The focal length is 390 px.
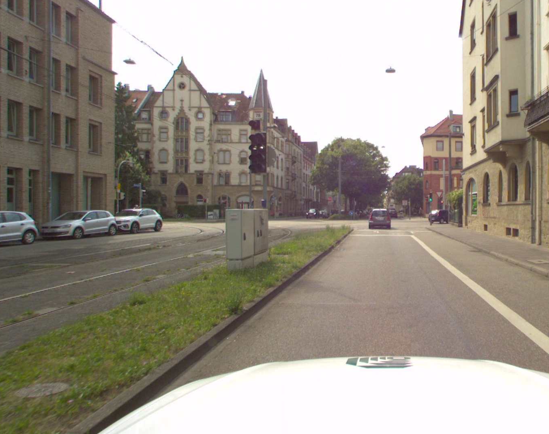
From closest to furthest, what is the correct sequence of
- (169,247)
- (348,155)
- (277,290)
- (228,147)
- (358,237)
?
(277,290), (169,247), (358,237), (348,155), (228,147)

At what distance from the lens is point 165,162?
69.8 m

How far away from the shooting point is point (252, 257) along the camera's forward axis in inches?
393

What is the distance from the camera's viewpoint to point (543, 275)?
8199 mm

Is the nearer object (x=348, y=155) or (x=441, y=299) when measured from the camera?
(x=441, y=299)

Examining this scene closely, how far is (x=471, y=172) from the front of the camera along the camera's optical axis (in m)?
25.3

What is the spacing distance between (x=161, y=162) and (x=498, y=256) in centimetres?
6387

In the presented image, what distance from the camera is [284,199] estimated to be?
260ft

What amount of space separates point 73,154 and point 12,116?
410 centimetres

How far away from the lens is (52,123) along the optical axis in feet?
91.7

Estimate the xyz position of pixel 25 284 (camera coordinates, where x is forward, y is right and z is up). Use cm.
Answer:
(940, -473, -130)

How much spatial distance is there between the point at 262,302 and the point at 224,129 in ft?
213

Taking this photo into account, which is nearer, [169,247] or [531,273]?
[531,273]

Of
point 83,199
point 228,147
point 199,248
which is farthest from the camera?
point 228,147

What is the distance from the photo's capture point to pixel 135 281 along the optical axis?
9.14 metres

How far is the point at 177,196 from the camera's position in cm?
6966

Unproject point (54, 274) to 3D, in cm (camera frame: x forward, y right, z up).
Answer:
(1050, -473, -128)

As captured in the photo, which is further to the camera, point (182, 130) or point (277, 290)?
point (182, 130)

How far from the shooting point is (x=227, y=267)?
972 cm

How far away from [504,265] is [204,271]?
794 centimetres

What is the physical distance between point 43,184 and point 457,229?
2560cm

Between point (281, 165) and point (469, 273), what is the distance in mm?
69082

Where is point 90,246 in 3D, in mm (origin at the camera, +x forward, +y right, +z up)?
(17520, -6738, -1097)
